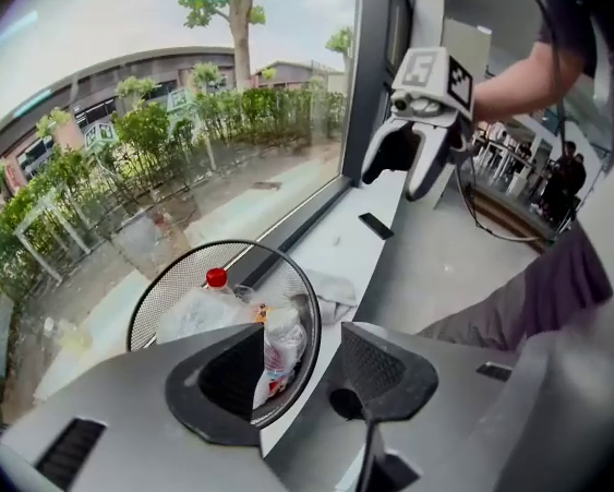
Prompt: Which one is more in the foreground, the point at (409, 343) or the point at (426, 199)? Reply in plain English.
Response: The point at (409, 343) is nearer the lens.

Prompt: Estimate the camera's range to the point at (313, 229). No need to be exact. Reply in plain English.
Response: It's roughly 57 cm from the lens.

Prompt: Could you estimate how far the point at (323, 210) is from the camera? No need to be exact. Reply in plain English.
Response: It's roughly 62 cm from the lens.

Prompt: Judge whether the point at (376, 206) lies more than 31 cm away from the camera. Answer yes or no.
Response: yes

Prompt: Camera-to-point at (336, 168) range? No need to be exact. Reply in plain English.
Response: Depth: 74 cm.

Prompt: From where this photo was taken, how far away is the point at (373, 224)? No need to be exact. Reply in plain English.
Response: Estimated at 58 cm.

Prompt: Between the point at (373, 224) and the point at (409, 343), what's the distance? No need to be exact. Reply in plain English.
Response: Somewhere around 56 cm.

